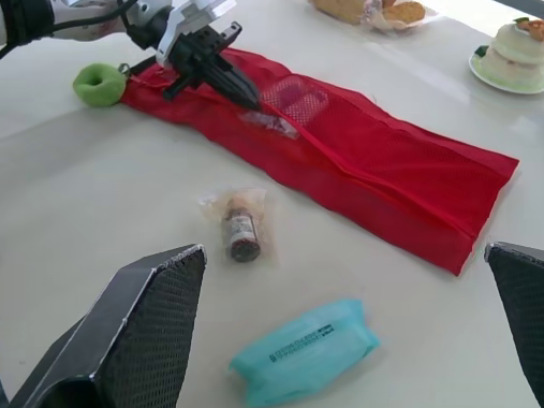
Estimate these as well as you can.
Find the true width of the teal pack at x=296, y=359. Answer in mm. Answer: 49 mm
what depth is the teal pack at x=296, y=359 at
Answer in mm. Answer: 279 mm
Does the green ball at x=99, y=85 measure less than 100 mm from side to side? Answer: Yep
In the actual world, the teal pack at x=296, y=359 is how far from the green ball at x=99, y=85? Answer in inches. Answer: 16.0 in
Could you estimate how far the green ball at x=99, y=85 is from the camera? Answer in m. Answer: 0.487 m
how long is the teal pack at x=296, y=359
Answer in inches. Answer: 3.7 in
